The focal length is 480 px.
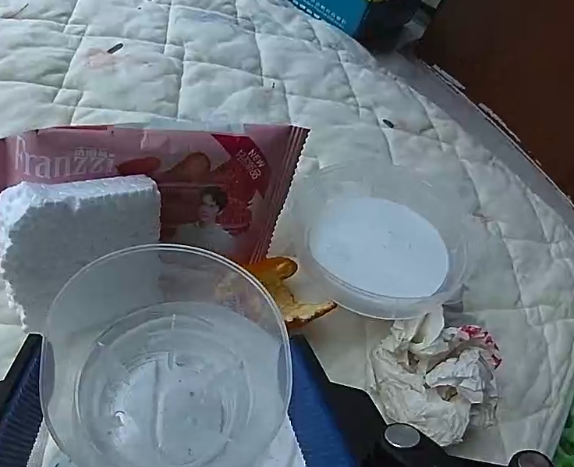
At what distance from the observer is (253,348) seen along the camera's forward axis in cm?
12.7

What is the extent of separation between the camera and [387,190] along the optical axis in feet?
0.948

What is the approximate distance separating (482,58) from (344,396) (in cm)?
44.7

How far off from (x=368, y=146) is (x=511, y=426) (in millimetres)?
209

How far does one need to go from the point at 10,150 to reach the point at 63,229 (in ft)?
0.141

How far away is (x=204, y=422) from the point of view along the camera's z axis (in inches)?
4.76

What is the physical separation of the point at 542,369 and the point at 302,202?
20.1cm

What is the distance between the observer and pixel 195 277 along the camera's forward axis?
0.431ft

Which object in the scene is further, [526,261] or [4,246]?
[526,261]

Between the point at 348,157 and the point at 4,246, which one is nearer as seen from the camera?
the point at 4,246

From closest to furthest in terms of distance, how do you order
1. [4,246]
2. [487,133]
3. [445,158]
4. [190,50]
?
[4,246], [190,50], [445,158], [487,133]

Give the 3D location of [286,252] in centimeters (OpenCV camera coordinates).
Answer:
(0.0, 1.0, 25.5)

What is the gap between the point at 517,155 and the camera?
45.1 cm

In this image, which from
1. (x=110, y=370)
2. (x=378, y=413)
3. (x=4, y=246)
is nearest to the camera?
(x=378, y=413)

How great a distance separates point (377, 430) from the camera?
0.284ft

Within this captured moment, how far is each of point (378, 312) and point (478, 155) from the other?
0.246 m

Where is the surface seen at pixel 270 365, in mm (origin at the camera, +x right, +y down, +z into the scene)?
(-4, 35, 125)

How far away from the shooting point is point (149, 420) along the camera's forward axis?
0.387 feet

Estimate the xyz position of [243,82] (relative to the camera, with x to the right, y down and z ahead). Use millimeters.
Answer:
(-28, -106, 327)

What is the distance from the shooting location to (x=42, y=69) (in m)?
0.264

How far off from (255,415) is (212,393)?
0.013m

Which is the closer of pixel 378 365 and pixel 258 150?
pixel 258 150

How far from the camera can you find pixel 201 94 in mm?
302
